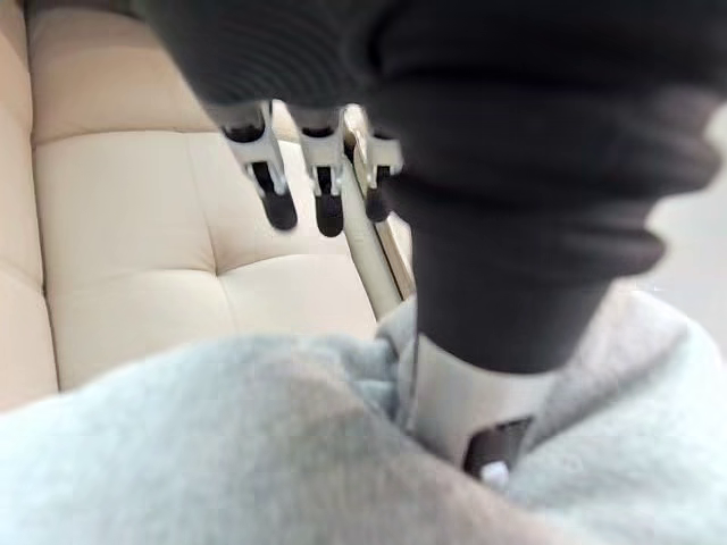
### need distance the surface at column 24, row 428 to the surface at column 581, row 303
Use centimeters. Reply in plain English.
Approximately 14.2 centimeters.

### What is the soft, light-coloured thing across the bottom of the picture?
It is a piece of pale grey fabric.

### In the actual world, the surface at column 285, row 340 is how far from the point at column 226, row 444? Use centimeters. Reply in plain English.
It's about 3.1 centimeters.

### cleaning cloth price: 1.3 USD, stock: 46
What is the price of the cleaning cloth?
1.3 USD

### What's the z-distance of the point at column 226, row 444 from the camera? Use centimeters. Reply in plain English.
I'd estimate 8.4 centimeters.

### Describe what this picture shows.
A black robot hand or gripper with jointed fingers is close to the camera, above pale grey fabric and a cream padded seat.

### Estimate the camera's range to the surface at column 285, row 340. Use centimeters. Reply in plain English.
I'd estimate 10.3 centimeters.

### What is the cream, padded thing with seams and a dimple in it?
It is a padded seat, like that of a sofa.

